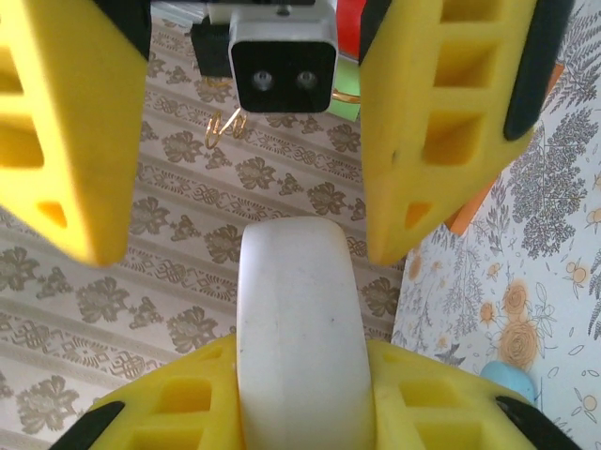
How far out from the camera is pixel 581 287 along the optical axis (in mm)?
267

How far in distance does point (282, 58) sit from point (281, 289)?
10.8 centimetres

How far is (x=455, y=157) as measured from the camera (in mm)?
71

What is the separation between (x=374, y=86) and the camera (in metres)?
0.09

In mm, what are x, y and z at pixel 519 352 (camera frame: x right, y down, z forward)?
(181, 106, 303)

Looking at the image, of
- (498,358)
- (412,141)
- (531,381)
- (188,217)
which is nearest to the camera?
(412,141)

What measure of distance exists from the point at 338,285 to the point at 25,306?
0.59m

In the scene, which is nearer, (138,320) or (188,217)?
(138,320)

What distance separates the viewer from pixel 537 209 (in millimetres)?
342

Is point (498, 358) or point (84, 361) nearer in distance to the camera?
point (498, 358)

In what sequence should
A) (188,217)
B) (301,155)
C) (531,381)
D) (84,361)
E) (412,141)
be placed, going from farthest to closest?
(301,155) → (188,217) → (84,361) → (531,381) → (412,141)

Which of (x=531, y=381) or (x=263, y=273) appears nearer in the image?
(x=263, y=273)

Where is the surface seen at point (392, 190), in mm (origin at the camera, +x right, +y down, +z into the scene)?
(17, -7, 70)

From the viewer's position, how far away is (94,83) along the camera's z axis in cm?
7.4

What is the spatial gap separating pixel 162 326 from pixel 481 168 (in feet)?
1.78

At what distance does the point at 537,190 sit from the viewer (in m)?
0.35

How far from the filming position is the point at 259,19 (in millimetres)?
135

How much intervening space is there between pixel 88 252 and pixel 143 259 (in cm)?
52.7

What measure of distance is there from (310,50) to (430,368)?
0.12 meters

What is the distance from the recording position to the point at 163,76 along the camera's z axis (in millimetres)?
688

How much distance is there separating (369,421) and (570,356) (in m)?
0.27

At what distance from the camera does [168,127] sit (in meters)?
0.65

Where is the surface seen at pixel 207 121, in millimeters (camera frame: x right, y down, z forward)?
(-178, -192, 670)
